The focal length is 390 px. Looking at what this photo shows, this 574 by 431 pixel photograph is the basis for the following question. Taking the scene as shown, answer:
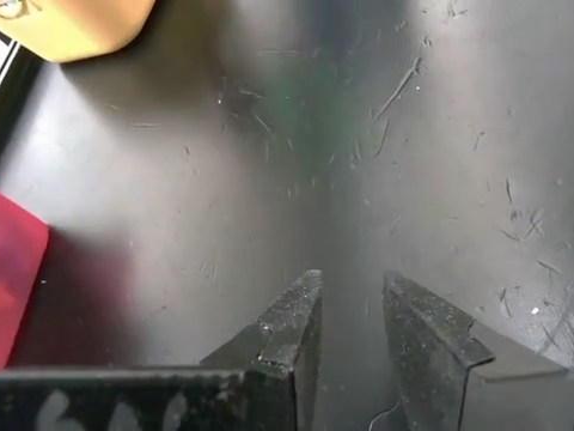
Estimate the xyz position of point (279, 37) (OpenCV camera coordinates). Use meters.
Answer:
(-0.005, -0.123, 0.270)

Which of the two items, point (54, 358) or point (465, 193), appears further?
point (54, 358)

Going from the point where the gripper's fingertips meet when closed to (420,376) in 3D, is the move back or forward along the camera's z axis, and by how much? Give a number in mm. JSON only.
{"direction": "back", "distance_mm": 33}

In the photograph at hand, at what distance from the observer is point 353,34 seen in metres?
0.24

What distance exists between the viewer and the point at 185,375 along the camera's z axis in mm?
36

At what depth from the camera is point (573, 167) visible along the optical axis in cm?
15.2

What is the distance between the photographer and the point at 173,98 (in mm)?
287

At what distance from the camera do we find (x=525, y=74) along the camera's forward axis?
17.9cm

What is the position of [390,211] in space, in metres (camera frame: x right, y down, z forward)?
(0.048, -0.002, 0.178)

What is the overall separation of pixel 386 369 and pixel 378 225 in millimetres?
62

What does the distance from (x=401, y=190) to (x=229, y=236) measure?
0.304 feet

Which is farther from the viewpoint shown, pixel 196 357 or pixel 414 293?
pixel 196 357

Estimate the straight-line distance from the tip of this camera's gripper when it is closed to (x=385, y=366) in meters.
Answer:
0.06

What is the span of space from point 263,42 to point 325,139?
0.353ft

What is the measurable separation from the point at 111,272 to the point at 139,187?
0.06 m

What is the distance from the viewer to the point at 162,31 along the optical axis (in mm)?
338

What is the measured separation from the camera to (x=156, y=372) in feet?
0.12

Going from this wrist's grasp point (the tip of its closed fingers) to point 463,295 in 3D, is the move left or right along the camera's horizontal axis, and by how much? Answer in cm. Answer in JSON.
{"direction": "right", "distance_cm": 5.1}

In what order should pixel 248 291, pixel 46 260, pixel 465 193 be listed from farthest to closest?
pixel 46 260
pixel 248 291
pixel 465 193

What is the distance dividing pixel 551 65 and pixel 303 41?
0.15 m

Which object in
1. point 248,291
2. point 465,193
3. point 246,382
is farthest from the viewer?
point 248,291

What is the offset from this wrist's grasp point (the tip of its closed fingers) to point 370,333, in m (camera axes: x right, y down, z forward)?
(0.015, 0.028, 0.049)

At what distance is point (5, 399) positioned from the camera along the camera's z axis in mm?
38

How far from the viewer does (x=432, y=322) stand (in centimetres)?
7.1

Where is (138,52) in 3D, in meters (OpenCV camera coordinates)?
(-0.125, -0.138, 0.339)

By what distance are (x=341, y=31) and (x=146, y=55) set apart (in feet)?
0.57

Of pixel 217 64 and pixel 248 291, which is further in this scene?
pixel 217 64
